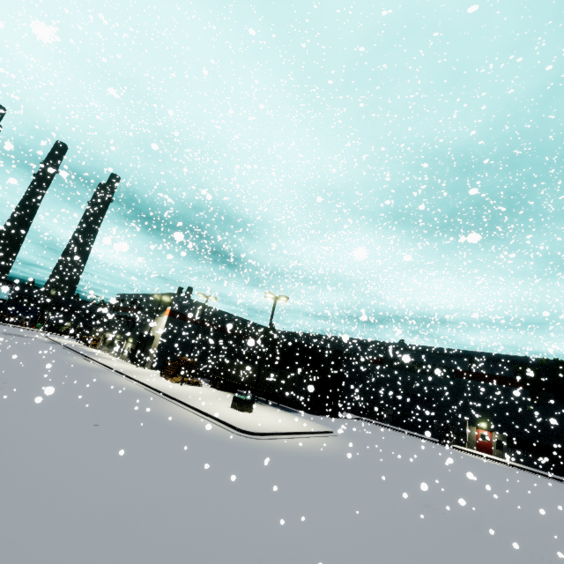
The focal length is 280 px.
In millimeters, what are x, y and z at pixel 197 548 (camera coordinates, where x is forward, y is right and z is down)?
(6293, -1878, 5949)

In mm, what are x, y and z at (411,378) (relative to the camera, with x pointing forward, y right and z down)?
(37812, 17311, 12939)

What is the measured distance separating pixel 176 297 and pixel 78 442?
1261 inches

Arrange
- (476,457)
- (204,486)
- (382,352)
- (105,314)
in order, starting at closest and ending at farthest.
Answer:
(204,486), (476,457), (382,352), (105,314)

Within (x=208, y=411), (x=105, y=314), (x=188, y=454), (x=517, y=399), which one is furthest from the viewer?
(x=105, y=314)

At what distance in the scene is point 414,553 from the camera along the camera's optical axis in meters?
8.09

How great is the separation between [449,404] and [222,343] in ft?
105

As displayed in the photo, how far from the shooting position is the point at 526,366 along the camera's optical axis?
3102 cm

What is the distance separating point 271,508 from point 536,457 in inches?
1337

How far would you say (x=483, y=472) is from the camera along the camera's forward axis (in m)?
21.7

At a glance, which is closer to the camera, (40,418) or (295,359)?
(40,418)

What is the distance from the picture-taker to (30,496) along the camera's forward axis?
677 cm

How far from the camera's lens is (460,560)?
328 inches

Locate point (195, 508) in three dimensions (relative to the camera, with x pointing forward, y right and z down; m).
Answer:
(7.82, -2.41, 6.30)

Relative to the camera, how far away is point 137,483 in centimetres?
848

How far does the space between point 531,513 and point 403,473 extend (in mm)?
6075

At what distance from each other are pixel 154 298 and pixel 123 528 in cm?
4191

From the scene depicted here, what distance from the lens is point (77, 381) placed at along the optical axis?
21344 millimetres

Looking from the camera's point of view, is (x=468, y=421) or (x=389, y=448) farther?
(x=468, y=421)

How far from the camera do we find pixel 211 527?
7168mm

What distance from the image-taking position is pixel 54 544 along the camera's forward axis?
550 cm

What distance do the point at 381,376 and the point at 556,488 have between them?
65.2 feet

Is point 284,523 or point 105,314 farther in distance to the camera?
point 105,314
